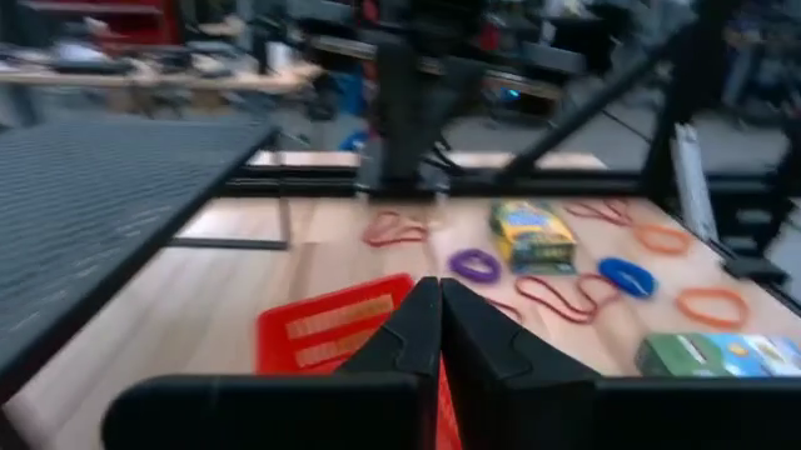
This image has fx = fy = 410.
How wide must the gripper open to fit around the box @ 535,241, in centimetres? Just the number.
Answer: 8.3
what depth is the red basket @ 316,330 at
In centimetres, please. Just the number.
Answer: 27.9
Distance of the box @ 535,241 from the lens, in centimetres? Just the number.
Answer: 42.6
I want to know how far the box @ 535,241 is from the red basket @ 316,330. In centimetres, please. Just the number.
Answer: 25.3
